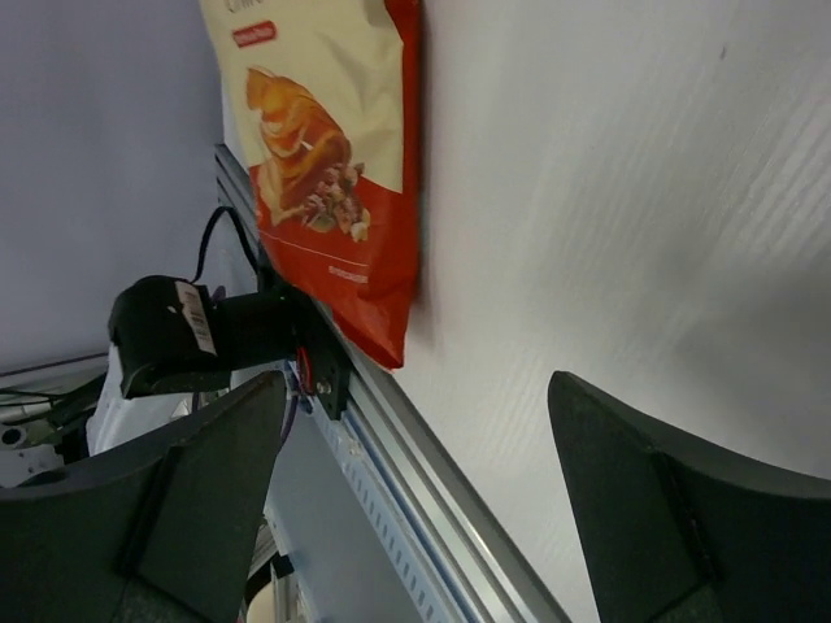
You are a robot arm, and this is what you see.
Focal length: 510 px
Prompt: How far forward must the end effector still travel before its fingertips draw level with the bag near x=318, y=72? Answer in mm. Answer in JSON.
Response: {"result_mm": 169}

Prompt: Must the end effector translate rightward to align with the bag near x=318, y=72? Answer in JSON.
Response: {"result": false}

